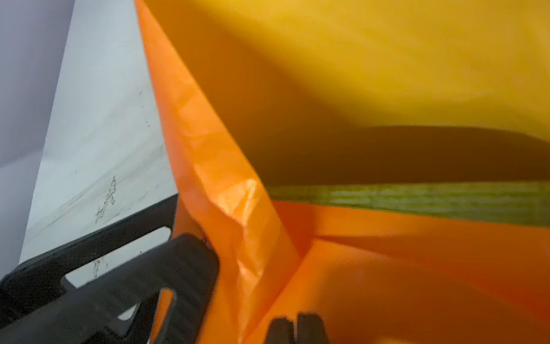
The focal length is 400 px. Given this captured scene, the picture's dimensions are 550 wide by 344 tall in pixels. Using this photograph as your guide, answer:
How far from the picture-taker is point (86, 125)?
475 mm

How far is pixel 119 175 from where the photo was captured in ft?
1.361

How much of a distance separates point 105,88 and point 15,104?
6.94 inches

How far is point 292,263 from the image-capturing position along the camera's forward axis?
11.4 cm

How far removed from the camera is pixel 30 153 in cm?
56.2

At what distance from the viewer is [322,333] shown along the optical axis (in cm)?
9.2

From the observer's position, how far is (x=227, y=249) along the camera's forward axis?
12.3 cm

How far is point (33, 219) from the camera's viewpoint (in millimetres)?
524

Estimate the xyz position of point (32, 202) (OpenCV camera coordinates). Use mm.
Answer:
(-305, 31, 532)

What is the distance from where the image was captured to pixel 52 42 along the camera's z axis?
56.6 centimetres

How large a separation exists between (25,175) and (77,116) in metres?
0.134

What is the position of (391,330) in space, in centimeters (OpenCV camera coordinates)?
(2.6, 3.2, 9.3)

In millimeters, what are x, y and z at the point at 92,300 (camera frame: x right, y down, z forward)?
(-49, 31, 118)

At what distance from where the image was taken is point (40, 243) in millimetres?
501
